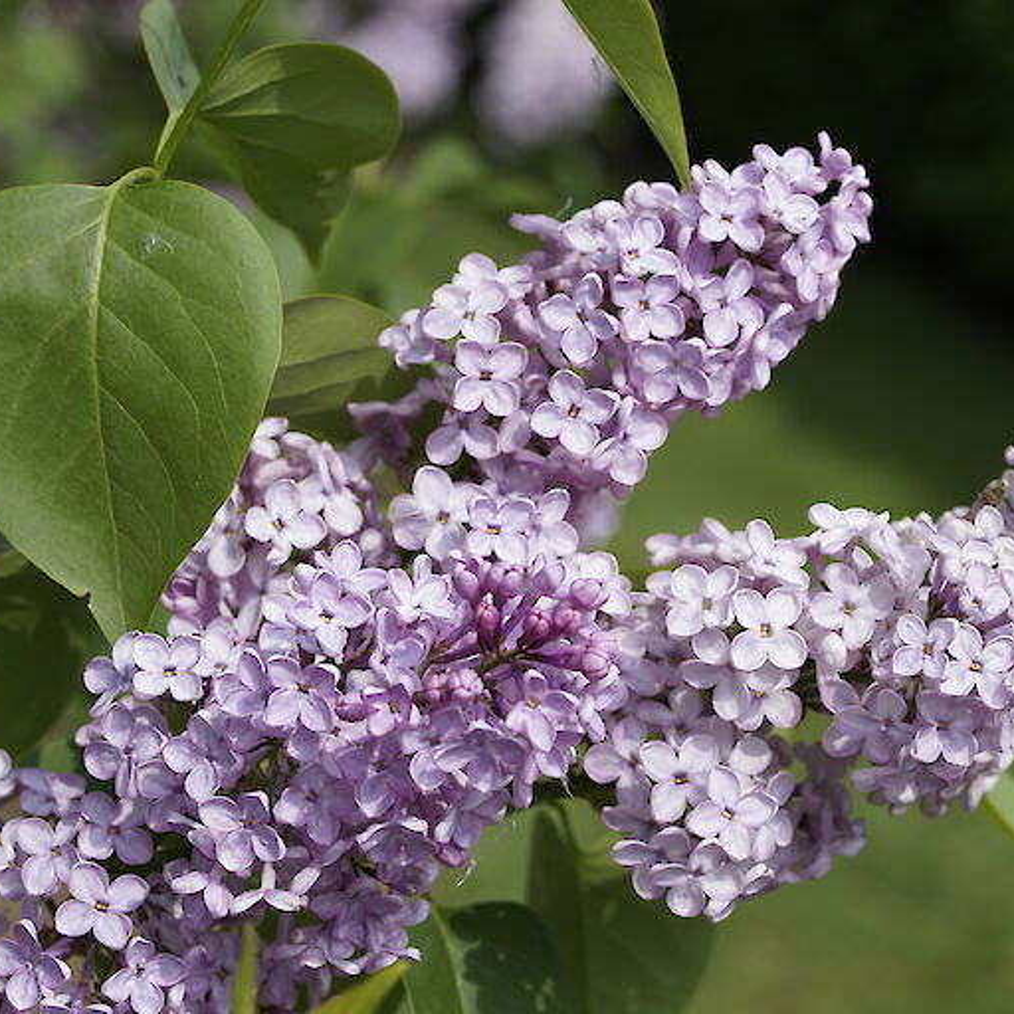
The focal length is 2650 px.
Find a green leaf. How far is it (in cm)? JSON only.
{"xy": [302, 129], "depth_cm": 55.0}
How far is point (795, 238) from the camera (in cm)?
51.0
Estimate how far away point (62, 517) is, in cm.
46.7
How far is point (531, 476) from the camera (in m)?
0.504
